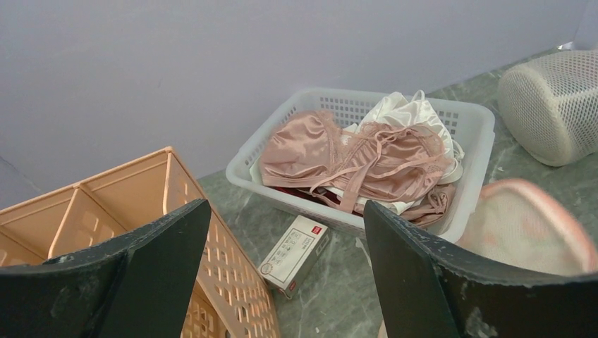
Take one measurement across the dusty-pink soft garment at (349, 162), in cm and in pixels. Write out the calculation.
Actual span: about 27.6 cm
Opposite edges: (264, 149), (439, 177)
Span in pixels = sqrt((439 - 264)^2 + (177 - 149)^2) = 177 px
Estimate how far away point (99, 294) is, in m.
0.07
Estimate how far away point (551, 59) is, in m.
0.43
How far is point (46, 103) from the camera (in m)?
0.50
